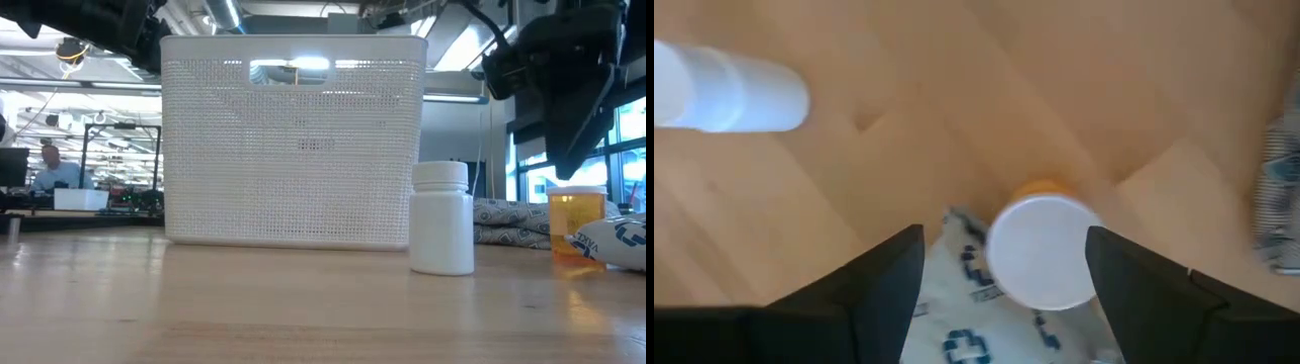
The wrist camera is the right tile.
How far away is the orange vial near (1041, 250) from the hand's fingertips (centimetres)? -> approximately 1.6 centimetres
